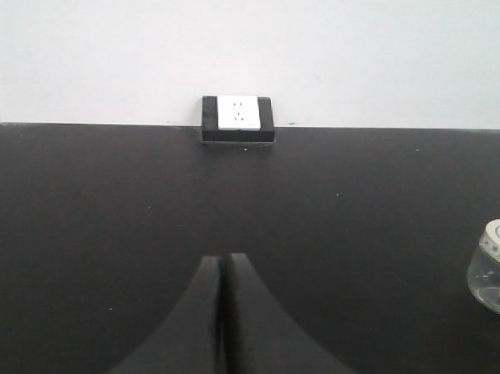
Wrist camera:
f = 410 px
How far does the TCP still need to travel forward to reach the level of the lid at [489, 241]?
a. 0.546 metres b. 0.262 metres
b. 0.262 metres
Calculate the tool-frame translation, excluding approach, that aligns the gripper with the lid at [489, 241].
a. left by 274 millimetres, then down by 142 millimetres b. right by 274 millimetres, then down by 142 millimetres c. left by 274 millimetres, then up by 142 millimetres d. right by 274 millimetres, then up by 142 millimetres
b. right by 274 millimetres, then down by 142 millimetres
